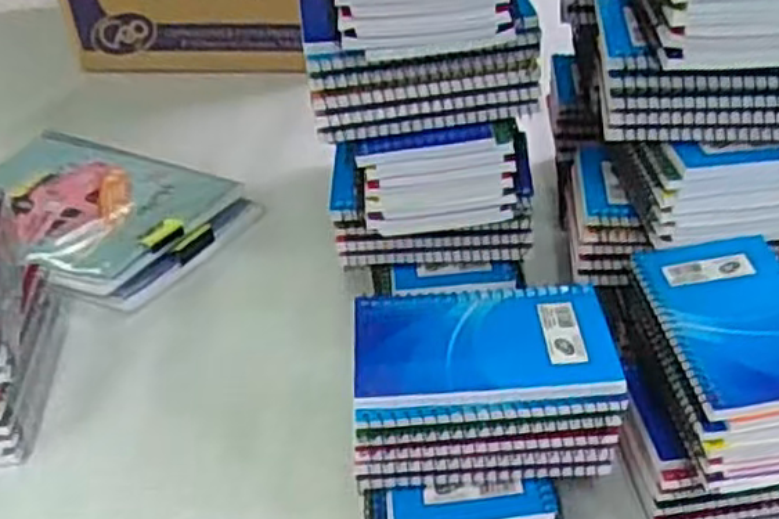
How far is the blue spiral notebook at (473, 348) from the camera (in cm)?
45.6
